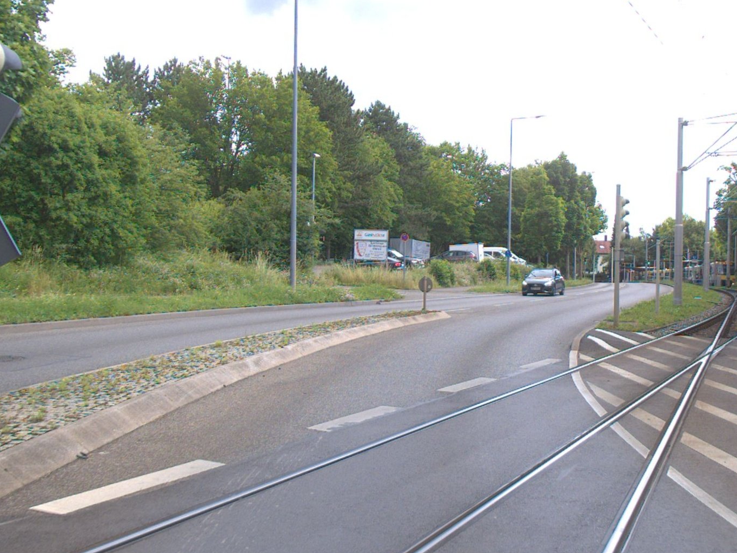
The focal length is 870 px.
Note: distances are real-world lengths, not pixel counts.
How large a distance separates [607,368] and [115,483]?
29.8ft

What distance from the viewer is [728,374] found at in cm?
1285

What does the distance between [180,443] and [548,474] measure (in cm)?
295

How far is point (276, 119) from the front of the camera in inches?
2618

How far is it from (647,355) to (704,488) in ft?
32.8

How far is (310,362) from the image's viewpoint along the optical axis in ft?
42.3

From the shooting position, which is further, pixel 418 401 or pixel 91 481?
pixel 418 401

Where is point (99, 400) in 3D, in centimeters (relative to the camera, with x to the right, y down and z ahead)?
(-240, 105, 801)

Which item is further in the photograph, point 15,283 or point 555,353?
point 15,283

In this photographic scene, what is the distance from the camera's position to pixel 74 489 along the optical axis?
227 inches

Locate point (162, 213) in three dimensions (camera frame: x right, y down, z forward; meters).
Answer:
(-7.47, -2.19, 32.35)

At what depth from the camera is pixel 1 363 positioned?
11.9m

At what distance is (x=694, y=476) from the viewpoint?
644 centimetres

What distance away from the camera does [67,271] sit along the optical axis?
2555cm

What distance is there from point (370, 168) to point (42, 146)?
4847 cm

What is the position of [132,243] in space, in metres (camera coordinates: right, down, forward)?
(-7.56, -1.01, 28.73)

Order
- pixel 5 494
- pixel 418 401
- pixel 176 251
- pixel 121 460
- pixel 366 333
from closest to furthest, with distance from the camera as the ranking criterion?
pixel 5 494, pixel 121 460, pixel 418 401, pixel 366 333, pixel 176 251

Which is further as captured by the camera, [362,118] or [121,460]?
[362,118]

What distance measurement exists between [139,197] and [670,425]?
22888mm

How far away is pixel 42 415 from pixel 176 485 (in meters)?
1.78

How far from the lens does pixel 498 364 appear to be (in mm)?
13458

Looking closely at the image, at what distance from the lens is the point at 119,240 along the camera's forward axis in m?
27.6

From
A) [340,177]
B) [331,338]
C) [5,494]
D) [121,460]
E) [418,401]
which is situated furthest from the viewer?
[340,177]
